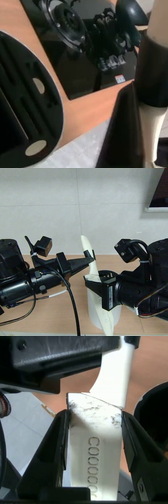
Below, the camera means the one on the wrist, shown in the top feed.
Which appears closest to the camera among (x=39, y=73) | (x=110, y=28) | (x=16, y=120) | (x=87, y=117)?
(x=16, y=120)

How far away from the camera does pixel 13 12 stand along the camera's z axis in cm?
57.0

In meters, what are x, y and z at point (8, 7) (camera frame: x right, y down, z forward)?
(-0.151, -0.158, 0.561)

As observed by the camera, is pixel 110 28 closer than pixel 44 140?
No

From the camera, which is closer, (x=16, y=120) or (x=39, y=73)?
(x=16, y=120)

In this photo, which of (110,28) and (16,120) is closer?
(16,120)

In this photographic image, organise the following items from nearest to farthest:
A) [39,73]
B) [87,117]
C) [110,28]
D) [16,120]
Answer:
[16,120] → [39,73] → [87,117] → [110,28]

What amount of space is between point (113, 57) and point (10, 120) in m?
0.62

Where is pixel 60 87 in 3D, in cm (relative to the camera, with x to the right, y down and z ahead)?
(-5.2, 0.9, 58.1)

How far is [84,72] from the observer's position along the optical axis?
2.239 ft

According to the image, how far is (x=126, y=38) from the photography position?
2.993ft

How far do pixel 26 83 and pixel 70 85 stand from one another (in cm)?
33.2

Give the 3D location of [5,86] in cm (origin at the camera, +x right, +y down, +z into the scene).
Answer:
(-7.4, 0.3, 25.6)

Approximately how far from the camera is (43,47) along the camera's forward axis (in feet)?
1.95

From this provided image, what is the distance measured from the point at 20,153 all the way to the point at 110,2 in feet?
3.15

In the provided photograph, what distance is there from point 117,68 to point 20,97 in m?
0.61

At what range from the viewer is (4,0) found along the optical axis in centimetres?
56.1

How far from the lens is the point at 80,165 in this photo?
1.84 m

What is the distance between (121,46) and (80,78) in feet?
0.99

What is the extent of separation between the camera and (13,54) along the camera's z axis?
285 millimetres

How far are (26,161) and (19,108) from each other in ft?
0.18

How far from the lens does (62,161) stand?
170.8 cm

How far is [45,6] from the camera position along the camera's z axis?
647mm
